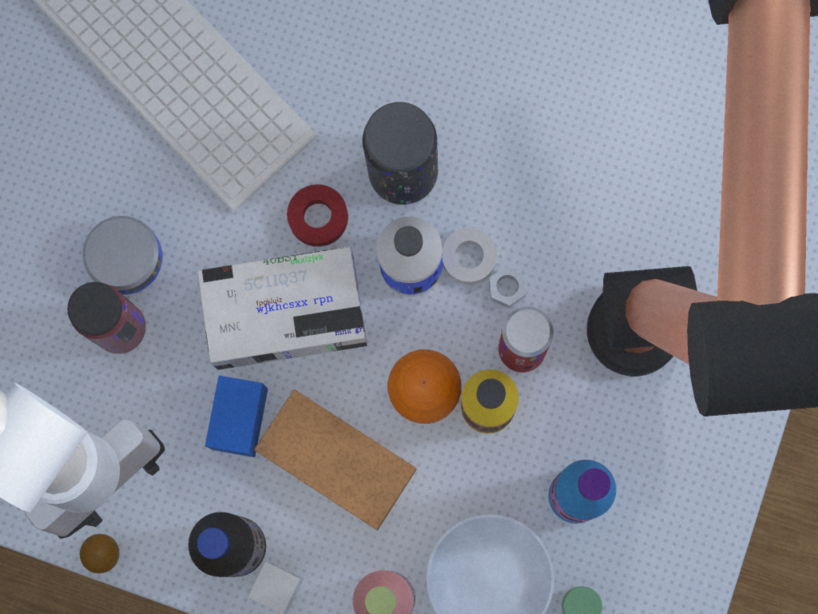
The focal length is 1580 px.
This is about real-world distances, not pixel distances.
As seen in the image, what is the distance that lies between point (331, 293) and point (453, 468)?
0.776ft

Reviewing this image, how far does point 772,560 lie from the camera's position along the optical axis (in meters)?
2.464

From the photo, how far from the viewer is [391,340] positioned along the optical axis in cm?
176.8

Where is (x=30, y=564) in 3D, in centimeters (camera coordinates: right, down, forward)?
(-59.6, 40.5, 249.2)

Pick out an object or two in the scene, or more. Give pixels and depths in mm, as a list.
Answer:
- nut [510,275]: 1759 mm
- bottle [582,492]: 1506 mm

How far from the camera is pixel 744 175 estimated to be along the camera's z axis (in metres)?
1.125

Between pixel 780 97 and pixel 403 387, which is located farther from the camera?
pixel 403 387

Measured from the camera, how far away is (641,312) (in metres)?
1.465

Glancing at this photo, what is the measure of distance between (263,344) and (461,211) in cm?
27.6

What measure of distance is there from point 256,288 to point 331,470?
0.214 metres

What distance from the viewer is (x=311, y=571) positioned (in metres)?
1.728

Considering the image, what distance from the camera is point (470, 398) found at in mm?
1648

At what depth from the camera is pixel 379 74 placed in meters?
1.821

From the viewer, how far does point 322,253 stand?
1.724 meters

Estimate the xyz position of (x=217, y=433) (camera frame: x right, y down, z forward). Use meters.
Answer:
(-0.206, 0.136, 1.700)

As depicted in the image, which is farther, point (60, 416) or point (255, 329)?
point (255, 329)

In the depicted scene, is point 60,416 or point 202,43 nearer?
point 60,416

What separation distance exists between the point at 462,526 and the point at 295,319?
0.287 meters
